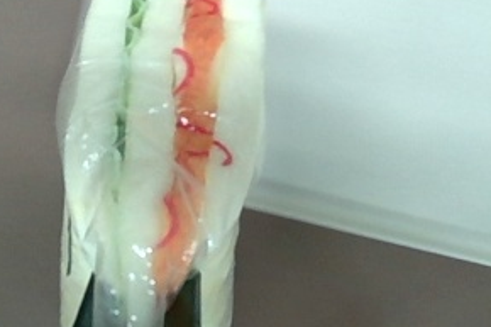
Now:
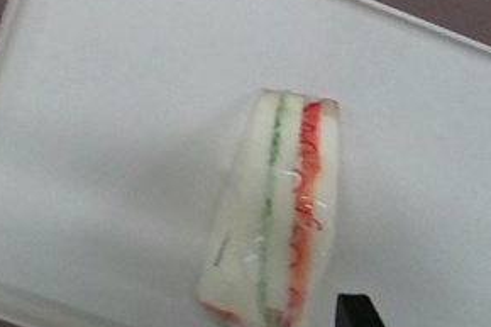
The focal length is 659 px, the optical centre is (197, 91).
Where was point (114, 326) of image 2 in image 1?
[252, 176]
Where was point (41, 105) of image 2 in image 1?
out of view
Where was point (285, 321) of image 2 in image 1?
moved
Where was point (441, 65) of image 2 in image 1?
out of view
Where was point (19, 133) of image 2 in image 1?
out of view
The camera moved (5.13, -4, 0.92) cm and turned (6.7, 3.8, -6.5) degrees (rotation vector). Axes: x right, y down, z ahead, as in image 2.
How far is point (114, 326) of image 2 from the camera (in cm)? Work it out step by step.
Same point in image 1: (252, 176)
Lens distortion: small
Corrected for the turn = (252, 176) rotated by (-6.7, -3.8, 6.5) degrees = (194, 259)
Parallax in x = 194 − 114 = 80 px
Pixels from centre = 194 − 197 = -3 px
Depth = (focal length × move right − pixels from centre × move ahead) / parallax = (659 × 5.13 − (-3) × 0.92) / 80 = (3380.67 − (-2.76)) / 80 = 3383.43 / 80 = 42.3 cm
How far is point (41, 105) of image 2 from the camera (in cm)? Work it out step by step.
Same point in image 1: out of view, so can't triangulate
Depth ≈ 39.6 cm
